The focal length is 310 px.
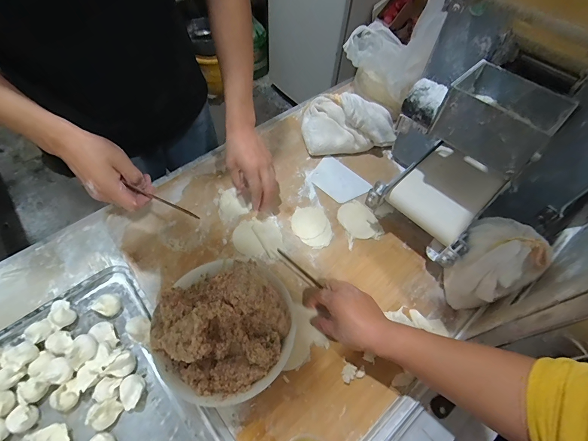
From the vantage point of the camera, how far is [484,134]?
409mm

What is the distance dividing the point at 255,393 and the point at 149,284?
0.26 metres

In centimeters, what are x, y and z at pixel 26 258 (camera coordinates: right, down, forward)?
(-49.5, 7.0, 57.0)

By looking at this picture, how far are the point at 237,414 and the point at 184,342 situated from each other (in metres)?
0.15

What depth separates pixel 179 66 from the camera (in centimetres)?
62.9

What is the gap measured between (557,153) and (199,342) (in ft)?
1.87

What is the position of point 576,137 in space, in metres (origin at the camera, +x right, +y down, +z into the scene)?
(0.397, -0.117, 0.432)

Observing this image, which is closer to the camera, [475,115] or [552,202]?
[475,115]

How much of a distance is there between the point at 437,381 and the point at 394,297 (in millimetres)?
177

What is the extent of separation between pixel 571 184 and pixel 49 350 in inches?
32.58

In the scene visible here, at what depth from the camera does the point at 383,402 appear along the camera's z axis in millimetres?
445

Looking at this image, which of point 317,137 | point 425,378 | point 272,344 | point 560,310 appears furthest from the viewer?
point 317,137

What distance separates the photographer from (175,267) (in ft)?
1.78

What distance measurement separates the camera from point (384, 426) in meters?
0.41

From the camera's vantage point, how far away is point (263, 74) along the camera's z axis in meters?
2.06

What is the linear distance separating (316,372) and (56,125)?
1.610 ft

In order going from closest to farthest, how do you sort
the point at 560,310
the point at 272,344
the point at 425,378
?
the point at 560,310 → the point at 425,378 → the point at 272,344

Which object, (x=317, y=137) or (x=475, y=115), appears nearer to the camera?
(x=475, y=115)

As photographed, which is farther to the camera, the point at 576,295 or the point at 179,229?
the point at 179,229

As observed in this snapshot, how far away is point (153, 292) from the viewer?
519 millimetres

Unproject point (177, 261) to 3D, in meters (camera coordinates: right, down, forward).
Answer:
(-0.207, 0.072, 0.548)

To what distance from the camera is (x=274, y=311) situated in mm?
405

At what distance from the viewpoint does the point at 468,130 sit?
0.42 meters
